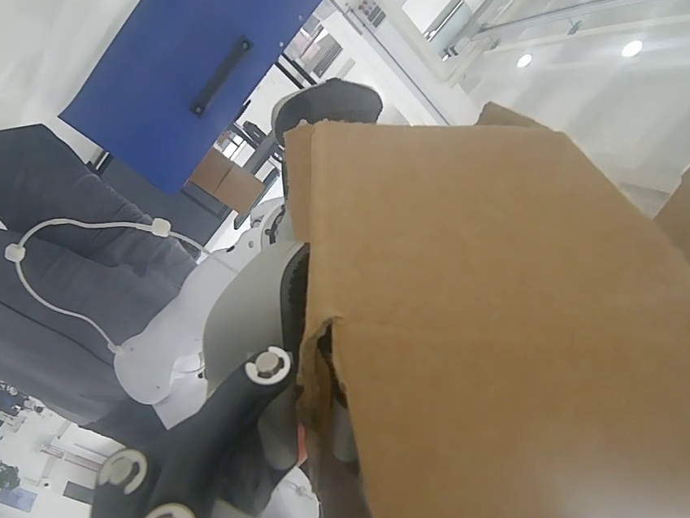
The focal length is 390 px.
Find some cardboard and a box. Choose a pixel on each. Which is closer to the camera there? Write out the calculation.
Cardboard: at (564, 441), depth ≈ 6.6 cm
Box: at (218, 175), depth ≈ 81.2 cm
Comparison: 6.6 < 81.2
Answer: cardboard
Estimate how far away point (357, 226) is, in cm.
9.3
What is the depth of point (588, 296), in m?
0.083
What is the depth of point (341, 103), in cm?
20.4
